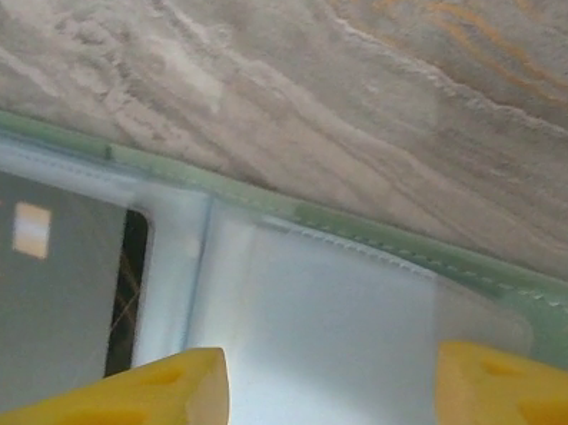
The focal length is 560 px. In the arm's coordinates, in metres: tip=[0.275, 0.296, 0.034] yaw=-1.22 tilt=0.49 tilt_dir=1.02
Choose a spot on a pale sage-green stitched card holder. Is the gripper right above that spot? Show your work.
Pale sage-green stitched card holder: pixel (567, 332)
Spot straight below the gripper: (358, 334)
Error right in the image ≈ 0.038 m
Error up in the image ≈ 0.003 m
Image right, in the arm's axes = (cos(yaw), sin(yaw)) = (cos(-1.22), sin(-1.22)) = (0.344, -0.939)
Image up, in the arm's axes = (-sin(yaw), cos(yaw)) = (0.939, 0.344)
Move = error right × image right + error up × image up = 0.038 × (0.344, -0.939) + 0.003 × (0.939, 0.344) = (0.016, -0.035) m
New position = tip + move = (0.275, 0.296) + (0.016, -0.035) = (0.291, 0.261) m
Distance to move = √(0.016² + (-0.035)²) = 0.038 m
Lined up (within 0.02 m)? 0.038 ≥ 0.02, so no
